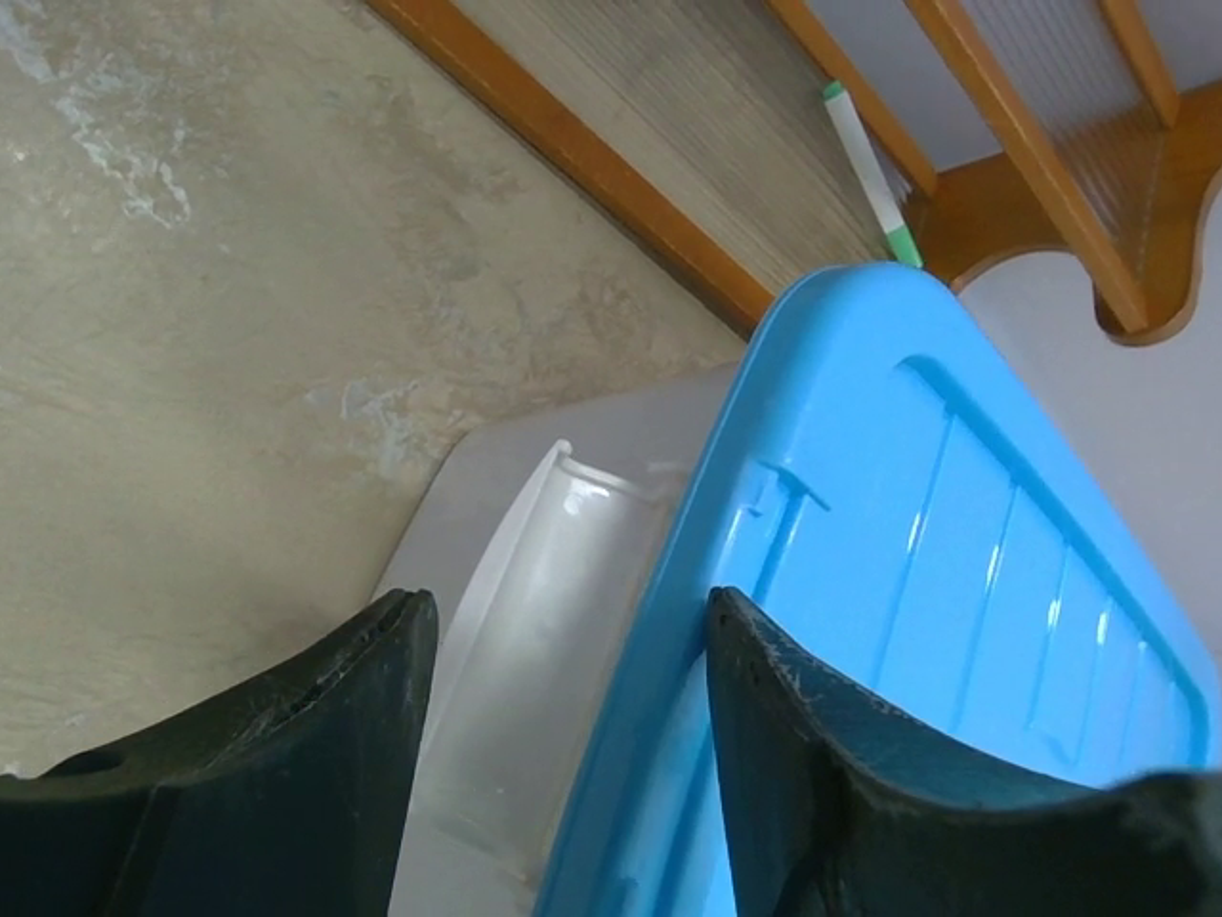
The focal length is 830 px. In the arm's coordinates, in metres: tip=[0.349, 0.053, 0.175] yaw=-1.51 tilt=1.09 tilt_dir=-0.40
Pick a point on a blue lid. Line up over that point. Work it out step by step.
Blue lid: pixel (896, 501)
Spot straight below the gripper: (265, 566)
Gap right in the image ~ 0.085 m
Gap up in the image ~ 0.019 m
Image right, in the arm's axes = (cos(yaw), sin(yaw)) = (cos(-1.51), sin(-1.51)) = (0.061, -0.998)
Image up, in the arm's axes = (-sin(yaw), cos(yaw)) = (0.998, 0.061)
Move = gap right * image right + gap up * image up = 0.085 * (0.061, -0.998) + 0.019 * (0.998, 0.061) = (0.024, -0.084) m
Goal = tip + move = (0.349, 0.053) + (0.024, -0.084) = (0.373, -0.031) m
Distance to move = sqrt(0.024**2 + (-0.084)**2) = 0.087 m
Lined up already (within 0.02 m)? 0.087 >= 0.02, so no
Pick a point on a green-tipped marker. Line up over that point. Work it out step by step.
Green-tipped marker: pixel (841, 106)
Spot straight below the gripper: (265, 566)
Gap right in the image ~ 0.294 m
Gap up in the image ~ 0.250 m
Image right, in the arm's axes = (cos(yaw), sin(yaw)) = (cos(-1.51), sin(-1.51)) = (0.061, -0.998)
Image up, in the arm's axes = (-sin(yaw), cos(yaw)) = (0.998, 0.061)
Move = gap right * image right + gap up * image up = 0.294 * (0.061, -0.998) + 0.250 * (0.998, 0.061) = (0.267, -0.278) m
Goal = tip + move = (0.349, 0.053) + (0.267, -0.278) = (0.616, -0.225) m
Distance to move = sqrt(0.267**2 + (-0.278)**2) = 0.385 m
Lined up already (within 0.02 m)? 0.385 >= 0.02, so no
